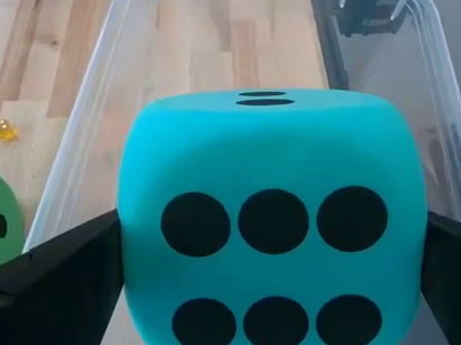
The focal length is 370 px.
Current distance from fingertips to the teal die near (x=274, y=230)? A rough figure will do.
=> About 0.02 m.
